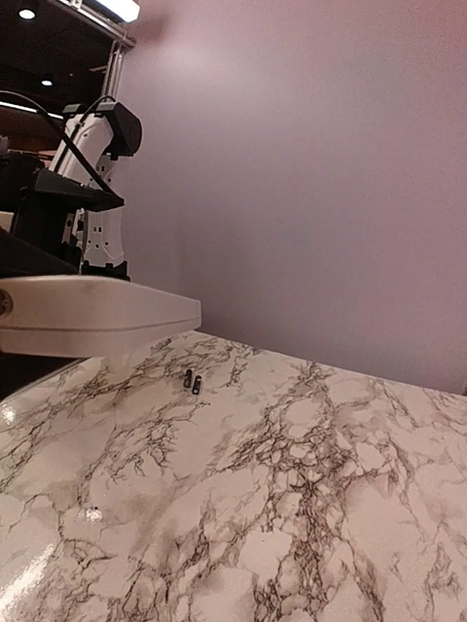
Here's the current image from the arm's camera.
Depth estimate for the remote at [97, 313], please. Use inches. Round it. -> 2
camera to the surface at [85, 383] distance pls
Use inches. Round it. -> 18
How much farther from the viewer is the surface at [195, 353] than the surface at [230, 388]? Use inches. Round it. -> 4
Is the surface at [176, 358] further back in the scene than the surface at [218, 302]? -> No
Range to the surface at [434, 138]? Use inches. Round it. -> 22
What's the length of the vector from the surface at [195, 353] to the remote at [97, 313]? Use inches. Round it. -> 22
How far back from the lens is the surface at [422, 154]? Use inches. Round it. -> 22
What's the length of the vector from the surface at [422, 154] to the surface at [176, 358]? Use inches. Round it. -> 25
